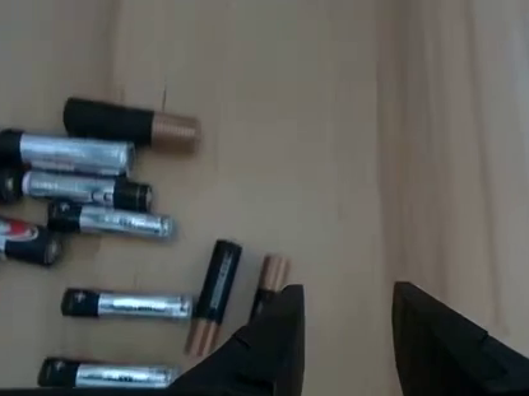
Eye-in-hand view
Query: If someone said the small battery located at (x=86, y=303) is to the right of the Duracell battery located at (x=210, y=307) in this photo, would they be right?
Result: no
Query: If this photo were printed mirror-reversed across a two-page spread, which page would the small battery located at (x=86, y=303) be on, left or right?
Result: right
